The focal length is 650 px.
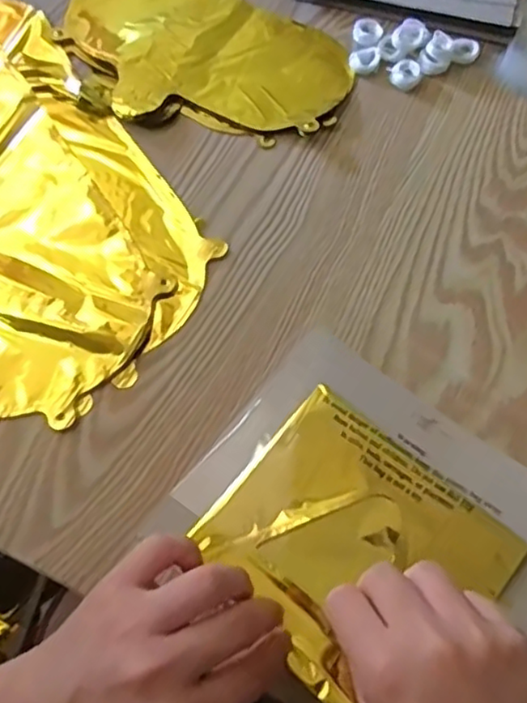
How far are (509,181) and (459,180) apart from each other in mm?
37

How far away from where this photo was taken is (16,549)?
0.37m

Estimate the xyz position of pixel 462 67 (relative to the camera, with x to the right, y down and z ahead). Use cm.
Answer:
(16.5, -23.5, 51.1)

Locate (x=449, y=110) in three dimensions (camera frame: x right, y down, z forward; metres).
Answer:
(0.149, -0.192, 0.497)

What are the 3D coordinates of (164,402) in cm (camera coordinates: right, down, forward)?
(-6.0, 3.0, 40.3)

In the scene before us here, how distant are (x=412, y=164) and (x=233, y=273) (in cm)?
16.4

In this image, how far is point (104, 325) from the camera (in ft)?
1.39

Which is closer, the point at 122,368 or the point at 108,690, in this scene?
the point at 108,690

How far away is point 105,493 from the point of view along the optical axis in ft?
1.25

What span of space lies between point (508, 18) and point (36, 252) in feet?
1.42

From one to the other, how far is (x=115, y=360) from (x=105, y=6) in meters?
0.33

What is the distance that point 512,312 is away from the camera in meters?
0.42

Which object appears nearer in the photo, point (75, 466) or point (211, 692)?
point (211, 692)

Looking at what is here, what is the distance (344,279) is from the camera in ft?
1.43

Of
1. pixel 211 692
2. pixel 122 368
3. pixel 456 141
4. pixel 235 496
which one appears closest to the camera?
pixel 211 692

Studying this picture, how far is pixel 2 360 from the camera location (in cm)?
41.3

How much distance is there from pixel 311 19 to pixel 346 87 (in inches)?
3.67

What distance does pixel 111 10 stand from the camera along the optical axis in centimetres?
54.3

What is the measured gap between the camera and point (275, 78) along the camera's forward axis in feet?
1.67

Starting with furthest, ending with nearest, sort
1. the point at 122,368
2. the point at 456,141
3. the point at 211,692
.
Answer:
1. the point at 456,141
2. the point at 122,368
3. the point at 211,692

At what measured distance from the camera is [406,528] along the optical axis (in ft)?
1.17

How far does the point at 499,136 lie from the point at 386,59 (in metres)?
0.11
